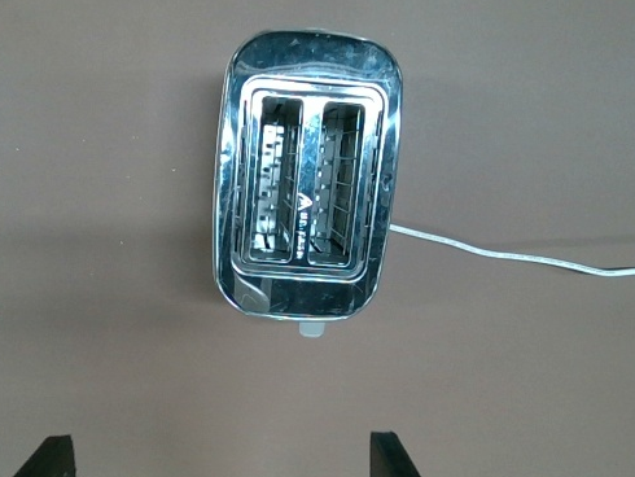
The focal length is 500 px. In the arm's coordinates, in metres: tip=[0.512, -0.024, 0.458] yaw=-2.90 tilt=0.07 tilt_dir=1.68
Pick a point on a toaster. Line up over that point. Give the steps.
Toaster: at (307, 211)
Where the gripper would land: (243, 268)
Gap right in the picture ≈ 0.057 m
Gap up in the picture ≈ 0.049 m
Picture right, in the arm's axes = (cos(yaw), sin(yaw)) = (cos(-2.90), sin(-2.90)) = (-0.971, -0.239)
Picture up, in the arm's axes = (-sin(yaw), cos(yaw)) = (0.239, -0.971)
Move = gap right · picture right + gap up · picture up = 0.057 · (-0.971, -0.239) + 0.049 · (0.239, -0.971) = (-0.044, -0.061) m
Target = tip + move = (0.512, -0.024) + (-0.044, -0.061) = (0.468, -0.085) m
Length of the move = √((-0.044)² + (-0.061)²) = 0.075 m
Lined up before the move (within 0.02 m)? 0.075 ≥ 0.02, so no
